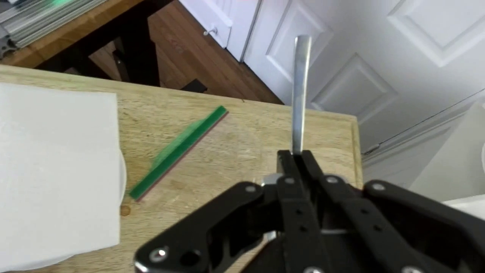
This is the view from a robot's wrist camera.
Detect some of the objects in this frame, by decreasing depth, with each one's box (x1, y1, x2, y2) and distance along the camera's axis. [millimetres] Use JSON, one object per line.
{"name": "white door", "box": [179, 0, 258, 61], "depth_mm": 1420}
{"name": "white door", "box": [244, 0, 485, 151], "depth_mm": 926}
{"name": "wooden table", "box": [0, 0, 172, 86], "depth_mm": 568}
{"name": "wooden table", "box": [0, 66, 362, 273], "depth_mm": 370}
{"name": "green squeegee", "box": [130, 106, 228, 202], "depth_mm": 359}
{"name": "white paper sheet", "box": [0, 83, 120, 272], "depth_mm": 227}

